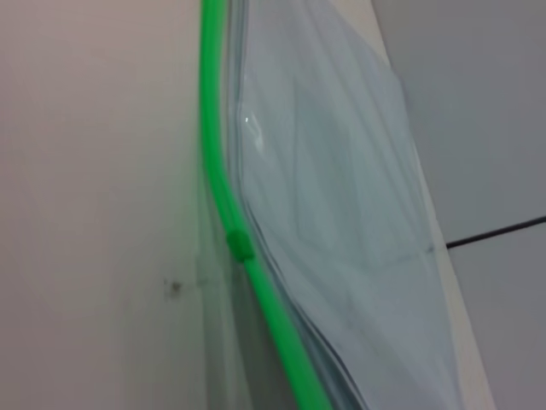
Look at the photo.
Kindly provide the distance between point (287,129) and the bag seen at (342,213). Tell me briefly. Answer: Roughly 6.2 centimetres.
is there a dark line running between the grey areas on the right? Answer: Yes, there is.
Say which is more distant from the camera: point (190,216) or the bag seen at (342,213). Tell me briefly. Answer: The bag seen at (342,213), I'd say.
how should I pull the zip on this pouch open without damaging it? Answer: Hold the pouch steady near the zip and pull the slider gently along the track.
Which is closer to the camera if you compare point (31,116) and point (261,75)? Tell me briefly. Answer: Going with point (31,116).
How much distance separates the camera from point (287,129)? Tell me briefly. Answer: 27.7 centimetres.
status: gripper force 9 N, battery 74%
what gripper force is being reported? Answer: The reported gripper force is 9 N.
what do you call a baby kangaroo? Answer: A joey
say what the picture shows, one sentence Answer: A clear plastic pouch with a bright green zip strip and slider lies on a pale surface, with grey panels or tiles off to the right.
